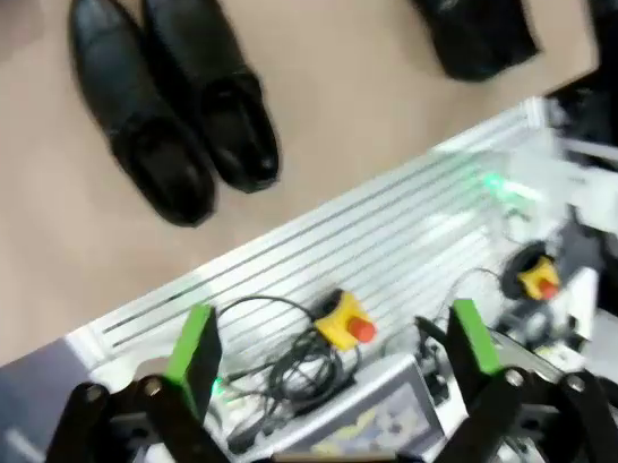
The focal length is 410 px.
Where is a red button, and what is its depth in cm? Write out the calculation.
Location: (362, 329)
Edge pixels: (347, 322), (373, 336)
Size in the image = √((373 − 347)² + (336 − 322)²) = 30 px
Physical size ≈ 4.9 cm
Distance = focal length × physical size / size in the image = 410 × 4.9 / 30 = 67.0 cm
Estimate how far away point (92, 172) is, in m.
0.387
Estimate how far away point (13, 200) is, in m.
0.351
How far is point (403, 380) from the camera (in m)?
0.753
